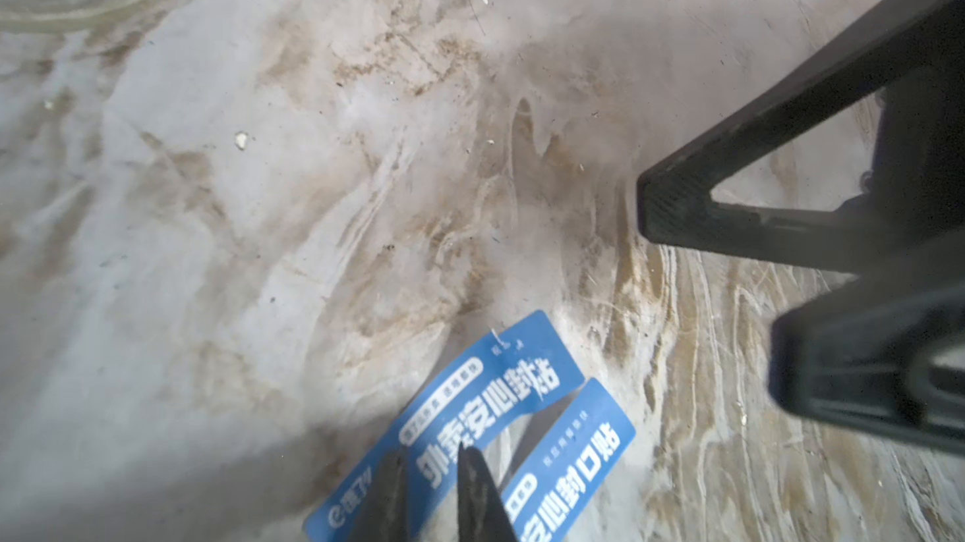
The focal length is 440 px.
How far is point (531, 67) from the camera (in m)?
0.167
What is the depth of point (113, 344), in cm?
8.2
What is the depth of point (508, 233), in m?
0.135
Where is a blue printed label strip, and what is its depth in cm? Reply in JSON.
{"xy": [567, 467], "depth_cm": 11.3}
